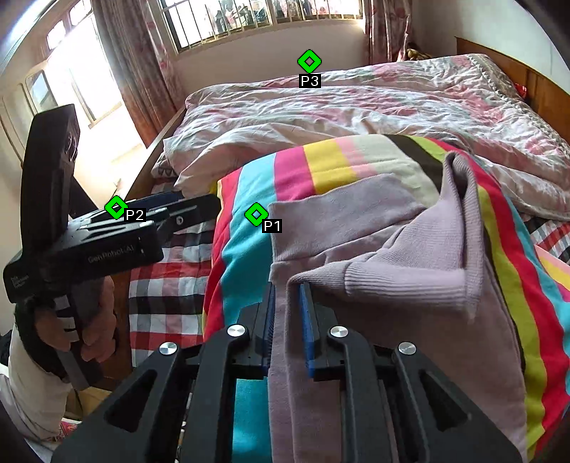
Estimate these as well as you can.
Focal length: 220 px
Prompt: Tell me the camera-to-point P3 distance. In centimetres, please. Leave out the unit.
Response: 134.8

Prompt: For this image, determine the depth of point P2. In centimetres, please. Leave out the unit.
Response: 15.4

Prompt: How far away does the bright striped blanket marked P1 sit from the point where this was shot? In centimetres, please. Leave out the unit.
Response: 23.0

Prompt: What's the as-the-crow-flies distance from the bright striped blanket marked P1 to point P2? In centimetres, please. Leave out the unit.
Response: 14.4

